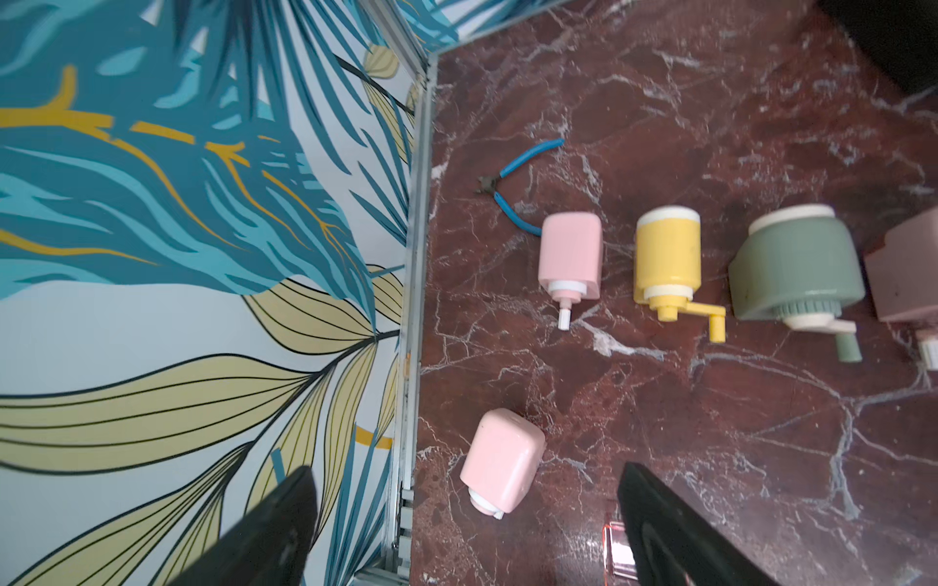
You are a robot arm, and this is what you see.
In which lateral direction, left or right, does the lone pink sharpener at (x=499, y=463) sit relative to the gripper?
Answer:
right
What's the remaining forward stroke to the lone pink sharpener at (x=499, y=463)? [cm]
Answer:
12.8 cm
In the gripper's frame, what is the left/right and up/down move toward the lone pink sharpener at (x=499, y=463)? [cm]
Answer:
right: 2.7 cm, down: 16.5 cm
